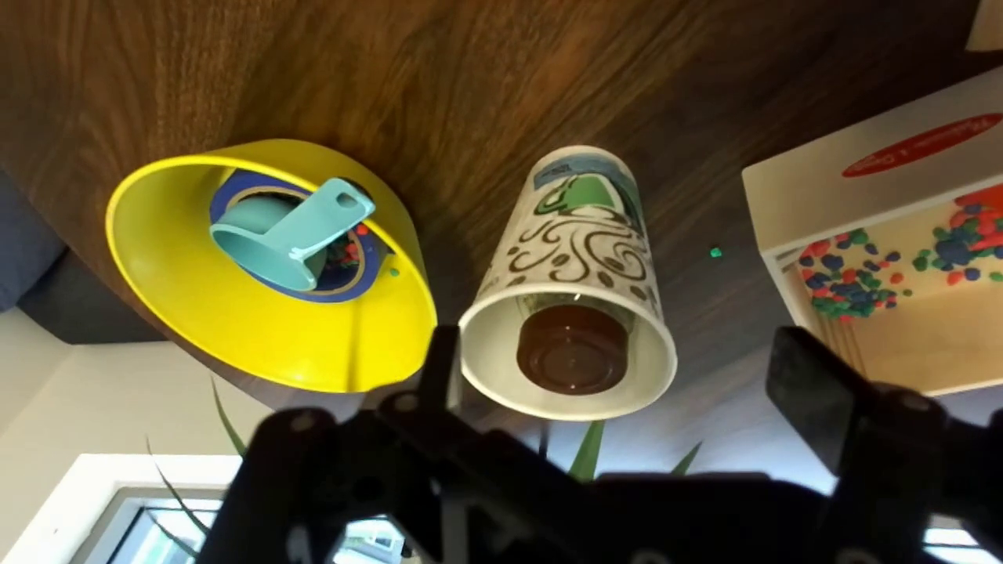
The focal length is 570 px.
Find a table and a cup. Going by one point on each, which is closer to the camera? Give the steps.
Table: pixel (479, 70), depth ≈ 26.8 cm
Cup: pixel (584, 238), depth ≈ 22.6 cm
Comparison: 22.6 < 26.8
Closer: cup
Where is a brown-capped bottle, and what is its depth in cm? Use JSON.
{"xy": [573, 350], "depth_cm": 22.0}
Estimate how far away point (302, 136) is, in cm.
31.1
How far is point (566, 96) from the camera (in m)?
0.270
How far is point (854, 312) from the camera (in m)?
0.330
